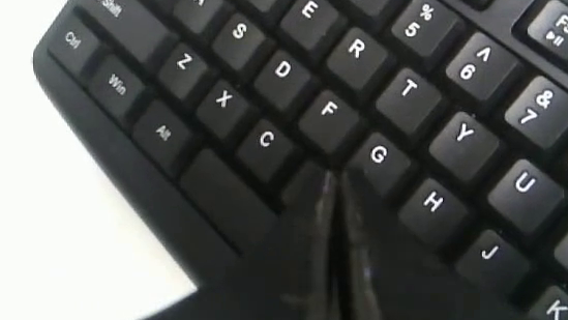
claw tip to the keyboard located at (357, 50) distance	54 millimeters.
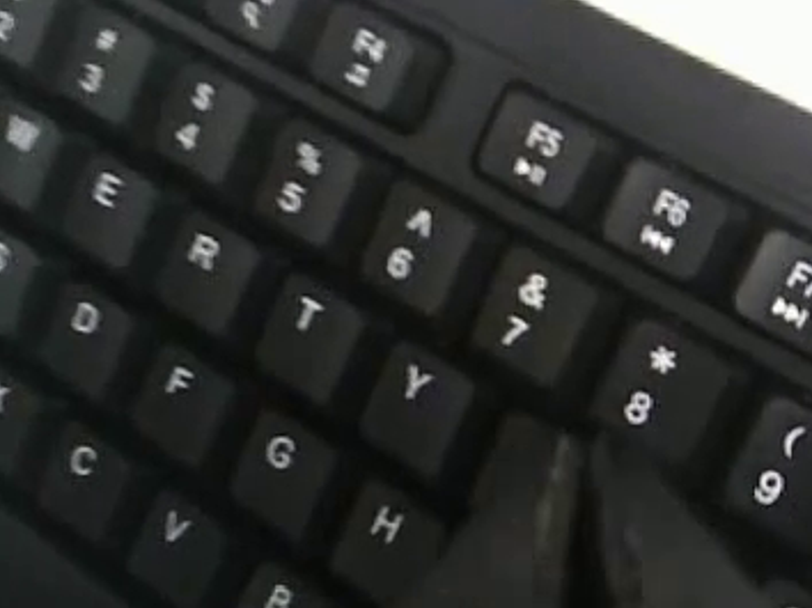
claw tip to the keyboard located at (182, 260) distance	82 millimeters.
